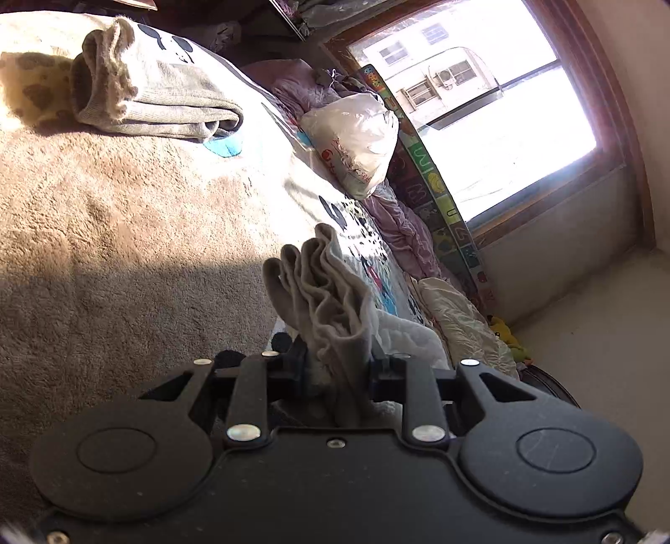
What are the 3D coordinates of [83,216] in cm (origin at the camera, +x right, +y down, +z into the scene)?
(-16.3, -3.4, 15.0)

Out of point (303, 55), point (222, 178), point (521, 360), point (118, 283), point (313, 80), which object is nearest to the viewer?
point (118, 283)

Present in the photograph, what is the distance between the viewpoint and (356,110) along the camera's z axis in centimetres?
105.7

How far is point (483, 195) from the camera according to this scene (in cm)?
174.8

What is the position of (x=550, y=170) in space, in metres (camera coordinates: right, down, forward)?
(1.383, -0.638, 1.600)

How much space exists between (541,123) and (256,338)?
6.759 ft

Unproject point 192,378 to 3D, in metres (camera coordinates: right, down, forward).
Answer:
(-0.042, 0.032, 0.081)

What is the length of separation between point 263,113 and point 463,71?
4.644ft

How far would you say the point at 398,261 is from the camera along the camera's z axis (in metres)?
1.345

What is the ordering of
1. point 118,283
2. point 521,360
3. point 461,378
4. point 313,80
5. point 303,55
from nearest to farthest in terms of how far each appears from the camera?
point 461,378 → point 118,283 → point 313,80 → point 303,55 → point 521,360

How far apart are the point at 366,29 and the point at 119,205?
1741 mm

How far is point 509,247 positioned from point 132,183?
2002 mm

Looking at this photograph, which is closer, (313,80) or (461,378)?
(461,378)

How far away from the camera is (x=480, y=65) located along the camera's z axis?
54.74 inches

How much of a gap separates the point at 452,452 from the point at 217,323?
213 mm

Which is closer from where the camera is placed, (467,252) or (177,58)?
(177,58)

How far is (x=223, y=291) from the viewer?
0.258 meters

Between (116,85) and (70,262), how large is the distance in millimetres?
134

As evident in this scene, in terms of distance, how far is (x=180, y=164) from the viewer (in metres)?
0.280

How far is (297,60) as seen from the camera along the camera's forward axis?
111.7 centimetres

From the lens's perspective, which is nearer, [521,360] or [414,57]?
[414,57]

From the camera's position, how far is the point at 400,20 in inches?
51.16

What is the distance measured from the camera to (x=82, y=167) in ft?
0.518
